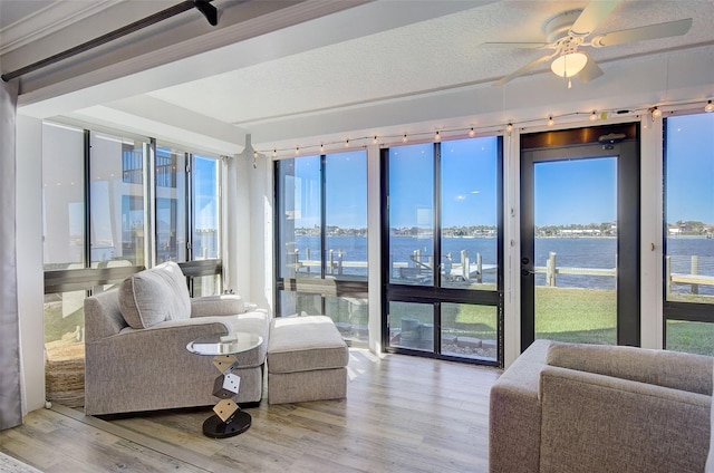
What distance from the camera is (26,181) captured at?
2.63 m

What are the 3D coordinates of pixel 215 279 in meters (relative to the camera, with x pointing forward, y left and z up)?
(4.57, 1.79, -0.54)

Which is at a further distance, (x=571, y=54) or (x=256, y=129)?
(x=256, y=129)

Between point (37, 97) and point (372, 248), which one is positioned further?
point (372, 248)

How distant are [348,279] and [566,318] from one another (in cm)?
229

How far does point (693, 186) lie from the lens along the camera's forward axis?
297 cm

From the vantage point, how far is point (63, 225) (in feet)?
9.98

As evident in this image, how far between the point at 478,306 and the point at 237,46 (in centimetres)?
317

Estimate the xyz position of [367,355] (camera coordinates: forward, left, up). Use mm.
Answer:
(4000, -117, -1315)

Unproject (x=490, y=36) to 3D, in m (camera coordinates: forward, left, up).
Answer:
(2.32, -0.86, 1.29)

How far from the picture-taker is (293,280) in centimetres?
468

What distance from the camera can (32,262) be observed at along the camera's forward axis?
8.70ft

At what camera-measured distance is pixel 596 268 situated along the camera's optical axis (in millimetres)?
3344

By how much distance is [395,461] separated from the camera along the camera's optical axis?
2086mm

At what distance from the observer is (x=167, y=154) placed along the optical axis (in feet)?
13.0

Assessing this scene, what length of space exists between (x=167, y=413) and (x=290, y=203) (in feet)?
9.02

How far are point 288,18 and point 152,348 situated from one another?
7.62ft

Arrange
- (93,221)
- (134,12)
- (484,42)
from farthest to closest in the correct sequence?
(93,221) > (484,42) > (134,12)

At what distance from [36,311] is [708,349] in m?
5.26

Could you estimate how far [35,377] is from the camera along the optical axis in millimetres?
2676

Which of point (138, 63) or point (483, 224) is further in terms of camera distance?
point (483, 224)

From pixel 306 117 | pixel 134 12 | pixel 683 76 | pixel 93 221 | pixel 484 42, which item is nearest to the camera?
pixel 134 12

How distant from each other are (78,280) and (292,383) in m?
2.08
